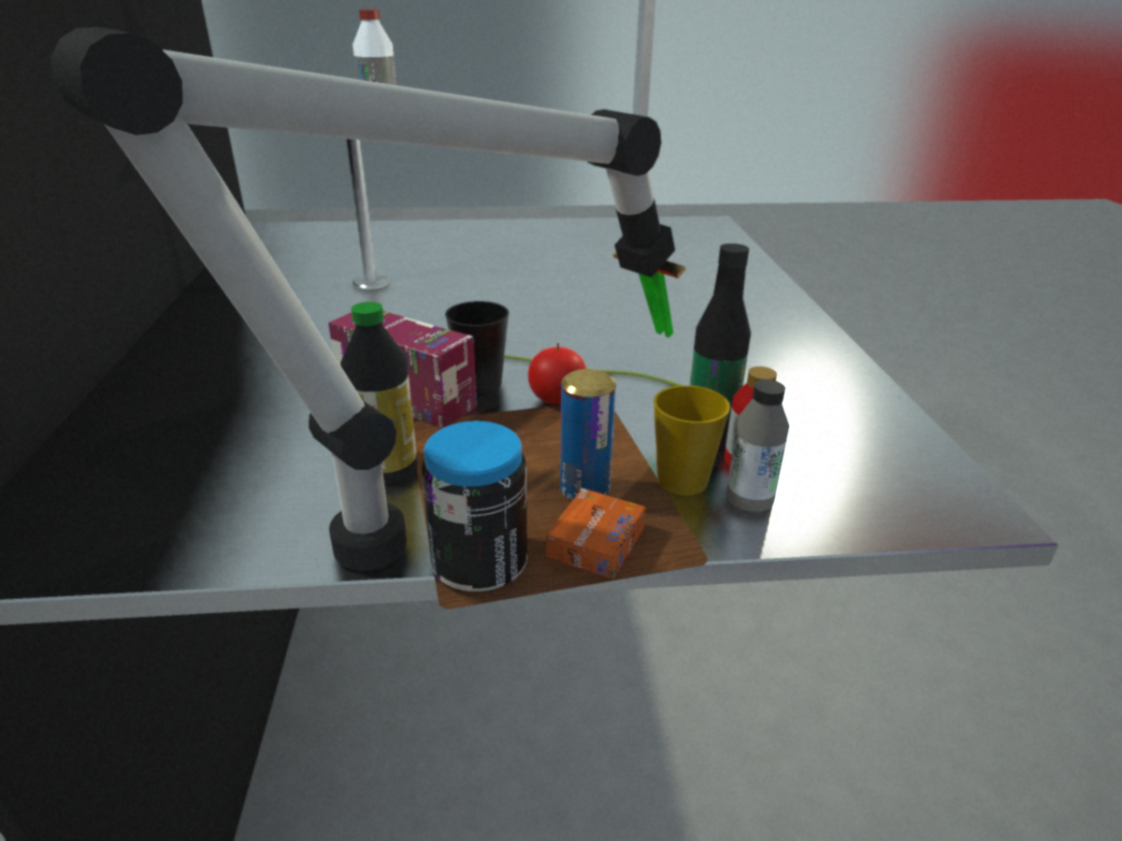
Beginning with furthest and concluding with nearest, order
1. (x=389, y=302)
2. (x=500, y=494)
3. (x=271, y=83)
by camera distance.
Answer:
(x=389, y=302) > (x=500, y=494) > (x=271, y=83)

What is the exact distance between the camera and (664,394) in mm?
789

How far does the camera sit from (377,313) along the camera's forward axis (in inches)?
28.54

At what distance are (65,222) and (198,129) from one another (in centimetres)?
52.6

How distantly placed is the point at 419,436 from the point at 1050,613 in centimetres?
184.3

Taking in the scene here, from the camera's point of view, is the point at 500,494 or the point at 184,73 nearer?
the point at 184,73

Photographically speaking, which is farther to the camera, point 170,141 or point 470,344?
point 470,344

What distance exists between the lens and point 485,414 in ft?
3.051

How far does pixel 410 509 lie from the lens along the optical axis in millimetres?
766

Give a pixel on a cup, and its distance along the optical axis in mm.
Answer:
[687, 439], 745 mm

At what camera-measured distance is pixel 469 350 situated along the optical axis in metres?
0.898

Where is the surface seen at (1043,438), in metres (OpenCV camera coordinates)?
(1.721, 0.065, 2.668)

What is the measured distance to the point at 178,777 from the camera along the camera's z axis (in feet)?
3.875

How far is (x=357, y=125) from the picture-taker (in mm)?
517

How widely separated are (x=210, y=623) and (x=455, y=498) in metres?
0.955

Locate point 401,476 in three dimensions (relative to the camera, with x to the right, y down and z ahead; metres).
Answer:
(-0.171, 0.060, 0.805)

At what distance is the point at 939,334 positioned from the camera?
3423mm

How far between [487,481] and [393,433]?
0.099m
